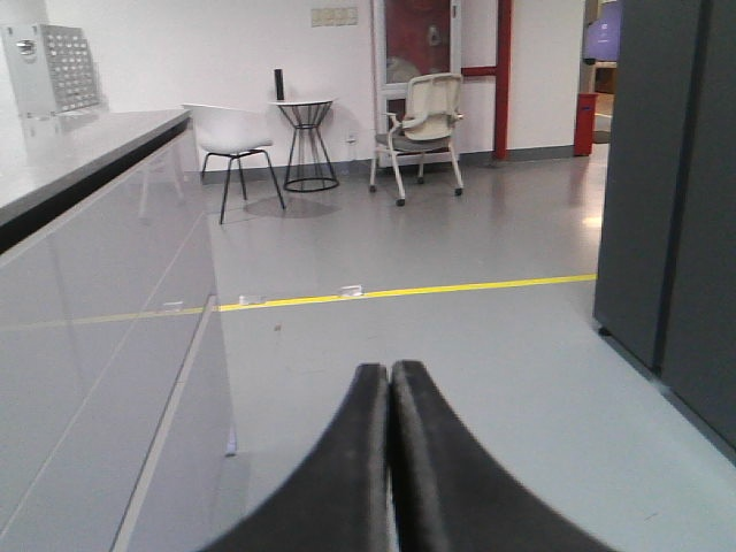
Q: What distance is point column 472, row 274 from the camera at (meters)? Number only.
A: 2.77
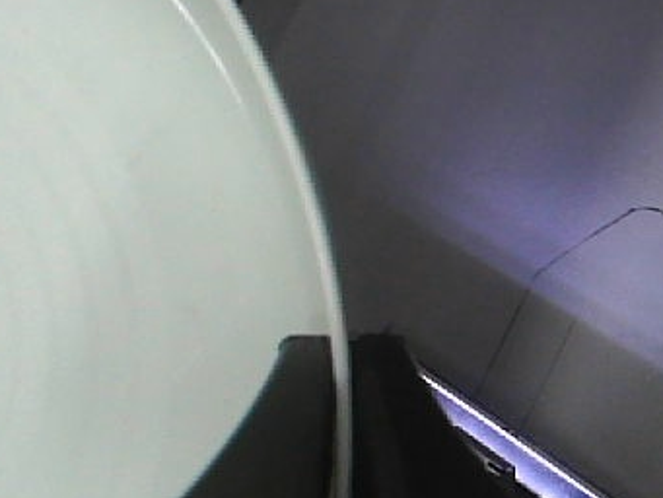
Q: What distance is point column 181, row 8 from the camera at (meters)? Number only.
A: 0.14
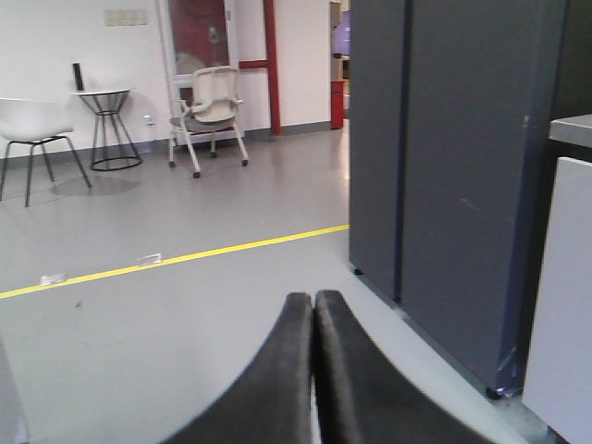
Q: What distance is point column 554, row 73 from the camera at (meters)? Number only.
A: 1.03
